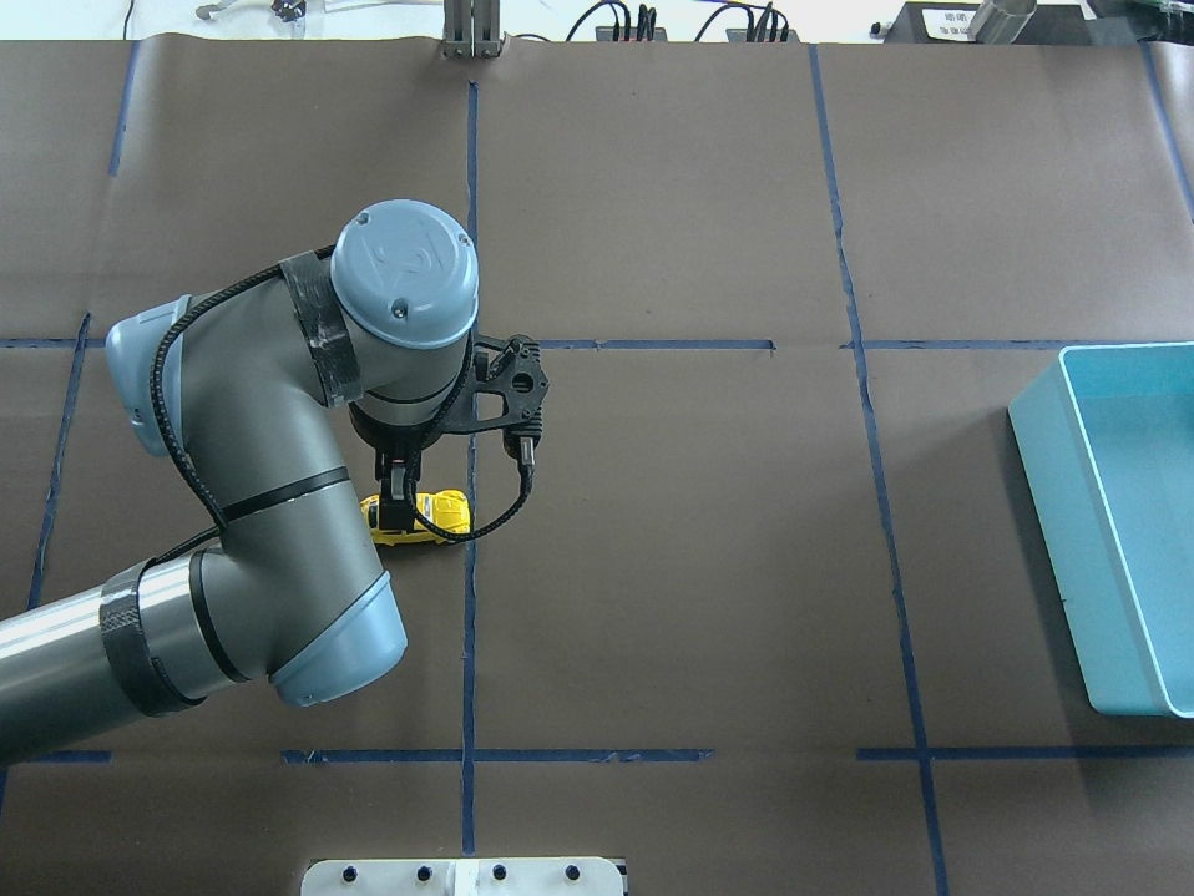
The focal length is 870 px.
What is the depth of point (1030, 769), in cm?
75.9
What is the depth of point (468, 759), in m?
0.757
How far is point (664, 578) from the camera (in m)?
0.816
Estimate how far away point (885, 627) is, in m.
0.798
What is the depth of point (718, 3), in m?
1.178
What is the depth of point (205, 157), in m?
0.978
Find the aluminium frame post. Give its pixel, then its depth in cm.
(470, 29), 99.2 cm
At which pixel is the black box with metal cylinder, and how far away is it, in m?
(947, 21), 1.098 m
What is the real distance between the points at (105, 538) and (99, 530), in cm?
1.1
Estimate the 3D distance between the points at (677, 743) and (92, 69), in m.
0.980
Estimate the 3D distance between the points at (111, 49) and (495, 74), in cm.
45.4
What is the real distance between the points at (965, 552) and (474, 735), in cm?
49.1
